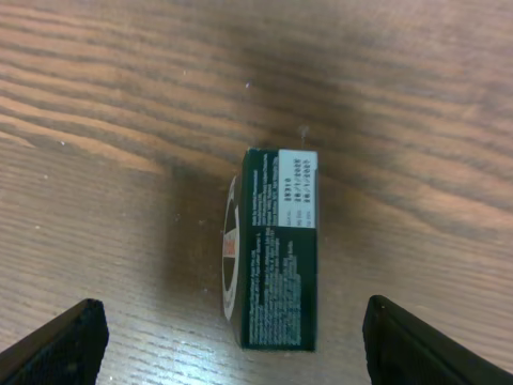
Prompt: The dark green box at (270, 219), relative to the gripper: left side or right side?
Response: Right.

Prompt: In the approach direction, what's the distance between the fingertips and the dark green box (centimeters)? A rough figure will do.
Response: Around 2 cm.

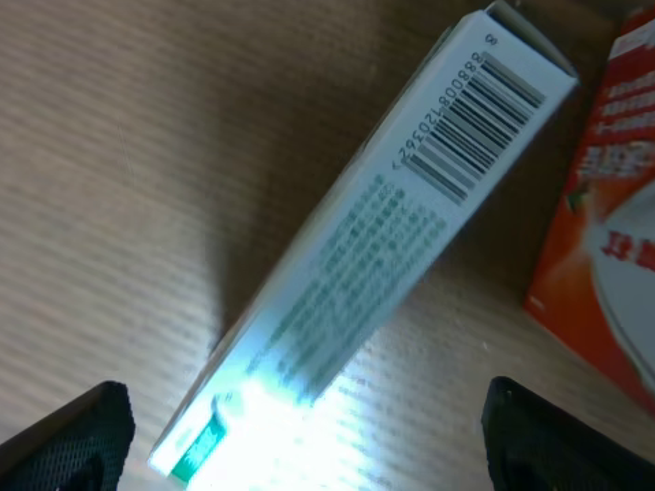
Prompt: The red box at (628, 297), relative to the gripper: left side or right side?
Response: Right.

